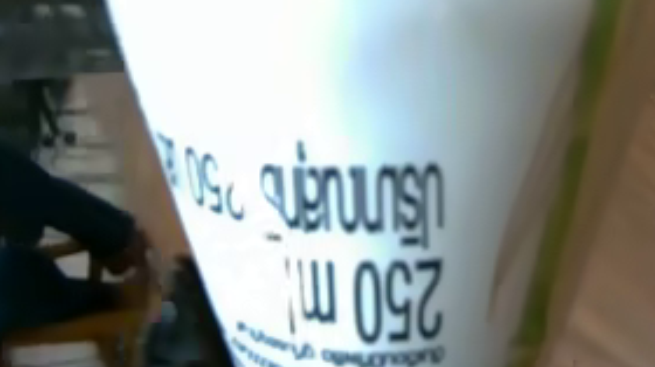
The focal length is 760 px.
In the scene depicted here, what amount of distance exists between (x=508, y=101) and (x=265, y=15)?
0.062 feet

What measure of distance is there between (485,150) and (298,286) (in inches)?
0.71

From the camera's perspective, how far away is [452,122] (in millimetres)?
55

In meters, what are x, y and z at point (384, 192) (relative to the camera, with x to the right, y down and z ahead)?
(0.004, 0.001, 0.057)

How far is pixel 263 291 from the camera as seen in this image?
0.205 ft

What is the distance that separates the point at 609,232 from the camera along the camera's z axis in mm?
275

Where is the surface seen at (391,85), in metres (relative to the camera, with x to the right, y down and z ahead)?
(0.005, -0.007, 0.054)

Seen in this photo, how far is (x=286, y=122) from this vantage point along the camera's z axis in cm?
5.7

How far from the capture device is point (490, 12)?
0.172 ft

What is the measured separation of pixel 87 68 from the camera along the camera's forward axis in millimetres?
527

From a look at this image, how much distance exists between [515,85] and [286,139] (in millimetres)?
18

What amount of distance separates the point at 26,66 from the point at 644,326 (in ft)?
1.319

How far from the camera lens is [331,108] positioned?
0.182ft

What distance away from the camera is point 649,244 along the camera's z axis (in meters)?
0.262

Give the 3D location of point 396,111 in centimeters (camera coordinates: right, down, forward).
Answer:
(0.5, -0.5, 5.5)

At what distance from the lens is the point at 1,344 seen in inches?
70.66
